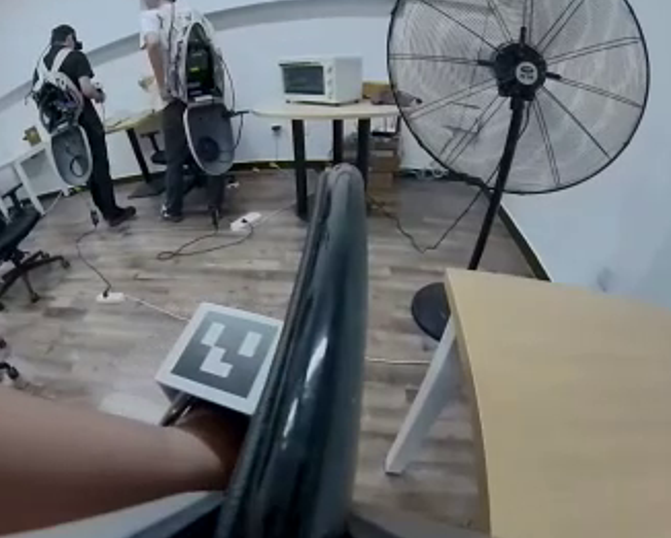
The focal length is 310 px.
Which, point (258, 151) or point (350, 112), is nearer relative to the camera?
point (350, 112)

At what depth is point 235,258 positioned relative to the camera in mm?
1894

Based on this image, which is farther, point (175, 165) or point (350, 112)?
point (175, 165)

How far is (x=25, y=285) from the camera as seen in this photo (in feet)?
5.32

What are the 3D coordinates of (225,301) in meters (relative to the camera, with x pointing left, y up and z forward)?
(0.578, -0.162, 1.569)

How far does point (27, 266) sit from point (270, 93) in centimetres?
255.7

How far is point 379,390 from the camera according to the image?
3.871 ft

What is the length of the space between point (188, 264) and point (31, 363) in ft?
3.69

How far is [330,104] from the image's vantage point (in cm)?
183.9

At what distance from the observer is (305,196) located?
7.574 ft

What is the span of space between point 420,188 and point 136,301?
2.41 metres

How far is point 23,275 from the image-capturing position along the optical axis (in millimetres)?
1660

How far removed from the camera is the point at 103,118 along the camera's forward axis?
269.4cm

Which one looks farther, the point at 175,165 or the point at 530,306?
the point at 175,165

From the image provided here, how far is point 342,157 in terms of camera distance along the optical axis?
251.2 centimetres

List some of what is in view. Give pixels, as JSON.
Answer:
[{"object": "big floor fan", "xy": [517, 69]}]

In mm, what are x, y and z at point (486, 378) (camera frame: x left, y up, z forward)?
(-189, -123, 357)

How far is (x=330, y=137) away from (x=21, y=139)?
3757 millimetres
